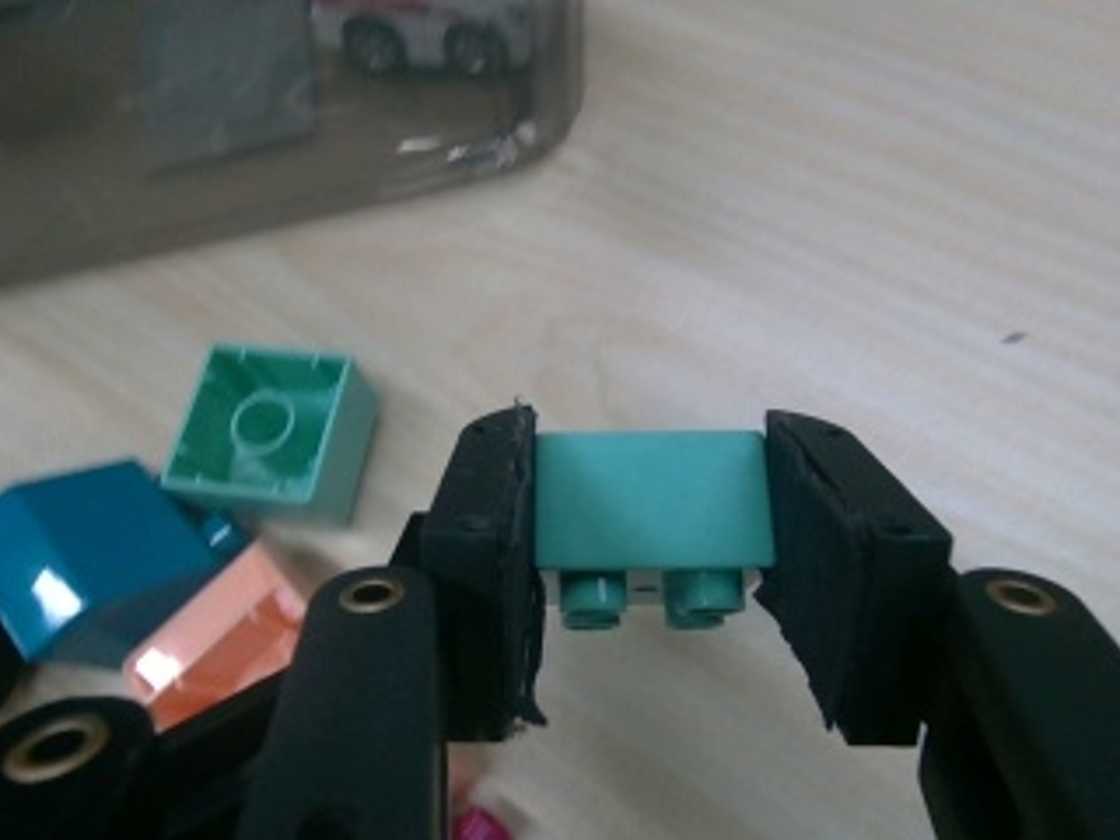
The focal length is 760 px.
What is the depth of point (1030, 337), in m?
0.17
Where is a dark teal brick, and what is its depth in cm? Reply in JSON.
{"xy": [61, 561], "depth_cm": 13.3}
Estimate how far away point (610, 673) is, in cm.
14.9
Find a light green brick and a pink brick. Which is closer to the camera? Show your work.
Light green brick: at (271, 428), depth ≈ 15.7 cm
Pink brick: at (218, 638), depth ≈ 13.6 cm
Compare the depths: 13.6 < 15.7
Closer to the camera: pink brick
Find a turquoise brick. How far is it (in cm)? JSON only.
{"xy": [649, 502], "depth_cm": 9.4}
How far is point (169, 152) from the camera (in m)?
0.21
